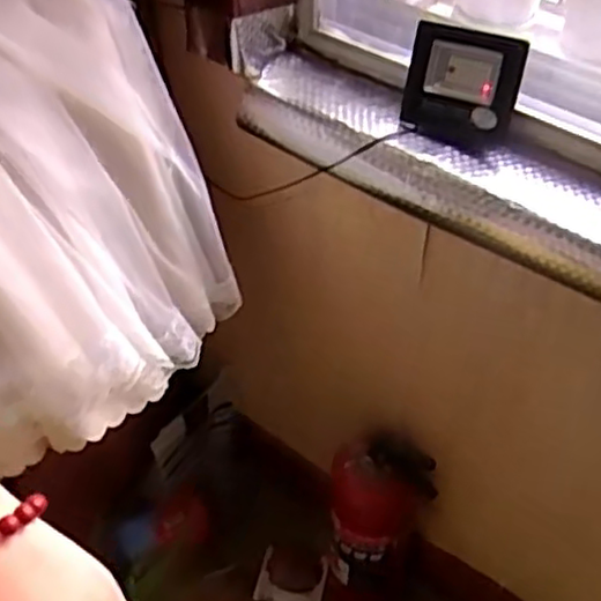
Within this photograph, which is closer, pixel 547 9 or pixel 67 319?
pixel 67 319

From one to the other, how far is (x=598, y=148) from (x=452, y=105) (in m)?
0.164

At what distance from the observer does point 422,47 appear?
0.852 meters

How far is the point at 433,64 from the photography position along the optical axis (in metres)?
0.860

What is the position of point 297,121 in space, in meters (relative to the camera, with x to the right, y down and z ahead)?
(-0.003, -0.212, 0.930)

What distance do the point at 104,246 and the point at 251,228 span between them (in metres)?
0.303

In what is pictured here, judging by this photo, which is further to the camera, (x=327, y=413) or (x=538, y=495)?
(x=327, y=413)

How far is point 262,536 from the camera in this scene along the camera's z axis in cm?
143.3

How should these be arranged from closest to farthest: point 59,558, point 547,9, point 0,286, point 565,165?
point 59,558 < point 0,286 < point 565,165 < point 547,9

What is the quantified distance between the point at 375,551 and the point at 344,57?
2.374 ft

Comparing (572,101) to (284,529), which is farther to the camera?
(284,529)

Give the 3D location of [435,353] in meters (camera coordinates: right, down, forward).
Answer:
(0.180, 0.070, 1.046)

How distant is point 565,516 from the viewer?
111.3 centimetres

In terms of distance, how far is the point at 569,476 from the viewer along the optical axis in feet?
3.507

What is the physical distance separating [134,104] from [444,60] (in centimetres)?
33.6

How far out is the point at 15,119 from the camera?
74.8 centimetres

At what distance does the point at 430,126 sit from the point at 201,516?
87.4 centimetres

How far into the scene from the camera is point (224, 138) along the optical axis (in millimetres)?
1010

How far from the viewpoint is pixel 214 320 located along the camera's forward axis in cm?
98.3

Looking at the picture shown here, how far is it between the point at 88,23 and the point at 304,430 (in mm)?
753

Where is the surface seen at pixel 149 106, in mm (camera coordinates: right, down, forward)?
(-159, -205, 839)

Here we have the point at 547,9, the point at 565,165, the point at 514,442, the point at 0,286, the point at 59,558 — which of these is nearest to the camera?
the point at 59,558

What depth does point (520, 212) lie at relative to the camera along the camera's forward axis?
80.7cm
